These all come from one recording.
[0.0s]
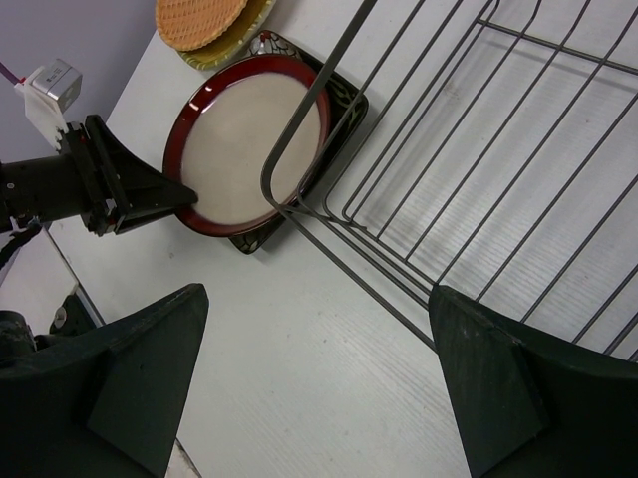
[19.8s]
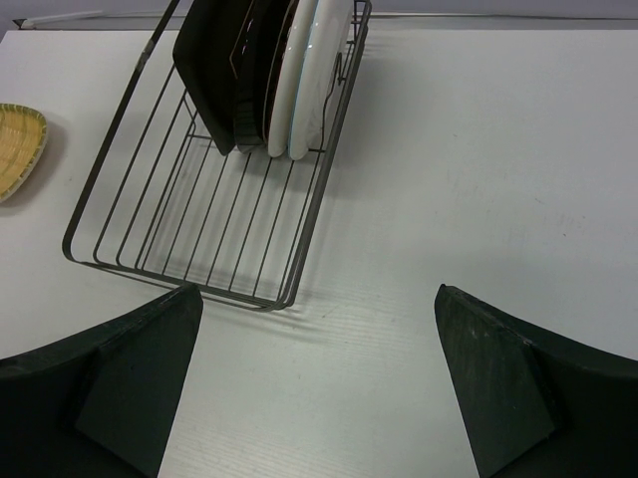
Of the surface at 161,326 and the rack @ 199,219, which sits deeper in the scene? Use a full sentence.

Between the surface at 161,326 and the rack @ 199,219, the object deeper in the scene is the rack @ 199,219.

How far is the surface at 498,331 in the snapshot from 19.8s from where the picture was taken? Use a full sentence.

Looking through the camera, the surface at 498,331 in the snapshot from 19.8s is about 94 mm away.

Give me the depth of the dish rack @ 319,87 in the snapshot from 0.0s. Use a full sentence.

The depth of the dish rack @ 319,87 in the snapshot from 0.0s is 279 mm.

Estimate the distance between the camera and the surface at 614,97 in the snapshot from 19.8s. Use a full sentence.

The z-distance from the camera to the surface at 614,97 in the snapshot from 19.8s is 444 mm.

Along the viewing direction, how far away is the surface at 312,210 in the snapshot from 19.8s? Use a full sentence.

The scene depth at the surface at 312,210 in the snapshot from 19.8s is 383 mm.

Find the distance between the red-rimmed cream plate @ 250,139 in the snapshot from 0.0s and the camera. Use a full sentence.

The z-distance from the camera to the red-rimmed cream plate @ 250,139 in the snapshot from 0.0s is 414 mm.

